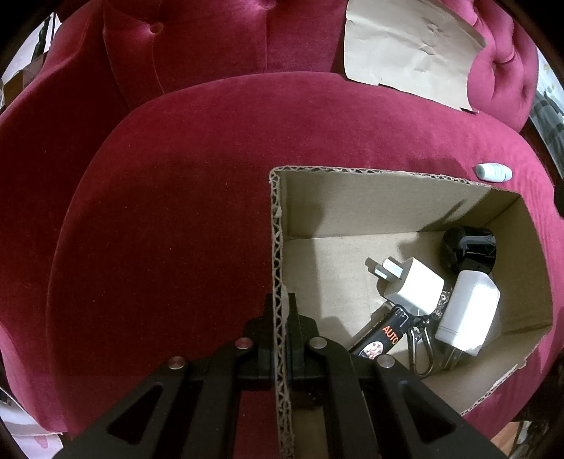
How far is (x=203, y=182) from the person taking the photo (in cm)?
17.1

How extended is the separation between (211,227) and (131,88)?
36.1 cm

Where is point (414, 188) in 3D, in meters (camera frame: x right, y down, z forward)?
(0.072, -0.030, 0.096)

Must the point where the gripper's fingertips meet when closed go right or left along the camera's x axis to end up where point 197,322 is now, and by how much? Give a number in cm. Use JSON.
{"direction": "left", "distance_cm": 5.2}

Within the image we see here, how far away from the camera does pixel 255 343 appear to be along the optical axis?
0.077 meters

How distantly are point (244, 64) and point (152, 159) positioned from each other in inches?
8.98

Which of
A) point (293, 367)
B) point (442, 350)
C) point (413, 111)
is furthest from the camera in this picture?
point (413, 111)

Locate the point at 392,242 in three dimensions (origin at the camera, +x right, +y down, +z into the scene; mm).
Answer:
(84, -1, 145)

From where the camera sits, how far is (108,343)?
0.118 meters

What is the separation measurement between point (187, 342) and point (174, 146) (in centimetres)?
18.9

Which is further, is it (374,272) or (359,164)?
(359,164)

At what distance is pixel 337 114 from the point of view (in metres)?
0.205

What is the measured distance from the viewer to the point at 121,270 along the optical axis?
5.58 inches

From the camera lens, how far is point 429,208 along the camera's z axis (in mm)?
114

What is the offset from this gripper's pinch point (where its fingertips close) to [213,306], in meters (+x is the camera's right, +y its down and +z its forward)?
(-0.041, 0.006, 0.001)

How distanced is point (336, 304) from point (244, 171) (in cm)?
12.6

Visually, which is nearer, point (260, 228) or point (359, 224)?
point (359, 224)

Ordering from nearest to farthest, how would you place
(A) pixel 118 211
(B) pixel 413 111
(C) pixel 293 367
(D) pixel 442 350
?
(C) pixel 293 367
(D) pixel 442 350
(A) pixel 118 211
(B) pixel 413 111

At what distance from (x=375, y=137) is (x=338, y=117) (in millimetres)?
46

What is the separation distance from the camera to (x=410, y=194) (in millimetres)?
101

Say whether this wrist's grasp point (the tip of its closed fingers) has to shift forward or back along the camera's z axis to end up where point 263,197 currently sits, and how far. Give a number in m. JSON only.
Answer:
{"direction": "forward", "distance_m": 0.032}

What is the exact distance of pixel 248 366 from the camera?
6.9cm

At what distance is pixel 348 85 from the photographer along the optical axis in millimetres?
236

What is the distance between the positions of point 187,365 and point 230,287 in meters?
0.074

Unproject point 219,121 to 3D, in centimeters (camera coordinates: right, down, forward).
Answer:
(-6.5, -13.5, 20.6)

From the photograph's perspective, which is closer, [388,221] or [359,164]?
[388,221]

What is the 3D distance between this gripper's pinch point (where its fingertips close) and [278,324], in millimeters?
54
